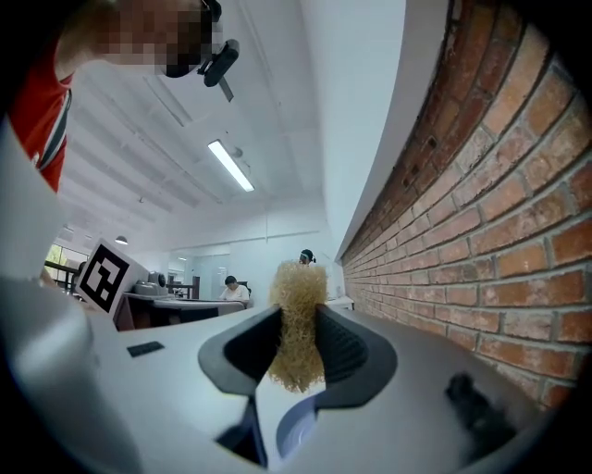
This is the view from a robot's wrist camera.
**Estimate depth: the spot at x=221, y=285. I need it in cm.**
326.0 cm.

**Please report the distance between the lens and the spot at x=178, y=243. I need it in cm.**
375.6 cm.

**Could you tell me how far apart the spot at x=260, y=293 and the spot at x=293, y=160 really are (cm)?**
283.4 cm.

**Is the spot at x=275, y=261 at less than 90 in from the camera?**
No.

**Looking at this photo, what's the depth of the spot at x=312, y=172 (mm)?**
2689 mm.

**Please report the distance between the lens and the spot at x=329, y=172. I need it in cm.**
150.0 cm.

